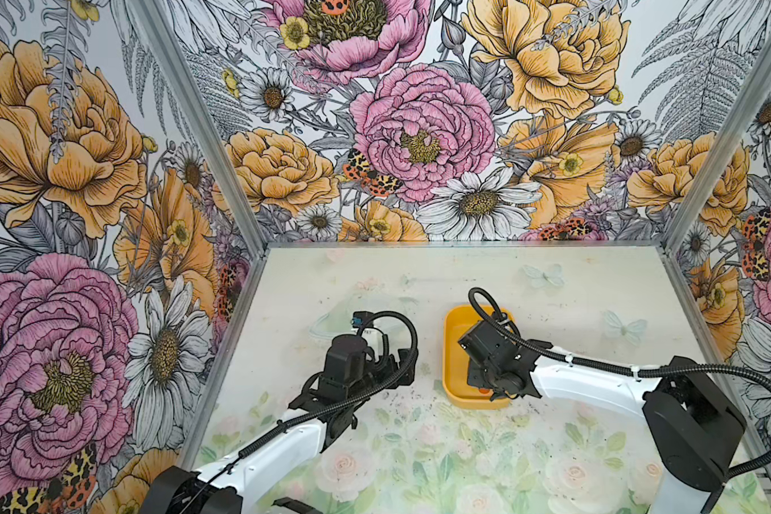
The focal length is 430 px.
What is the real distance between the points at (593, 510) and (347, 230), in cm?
92.4
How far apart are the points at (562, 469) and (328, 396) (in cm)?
48.1
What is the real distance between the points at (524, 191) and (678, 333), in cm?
52.3
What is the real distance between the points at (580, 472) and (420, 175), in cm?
77.0
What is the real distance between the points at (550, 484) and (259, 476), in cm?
55.8
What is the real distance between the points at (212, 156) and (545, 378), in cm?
91.2
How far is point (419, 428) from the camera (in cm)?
90.0
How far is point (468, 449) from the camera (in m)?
0.87
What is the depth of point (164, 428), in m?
0.86
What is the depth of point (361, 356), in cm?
68.6
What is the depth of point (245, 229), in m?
1.21
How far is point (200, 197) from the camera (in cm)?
99.4
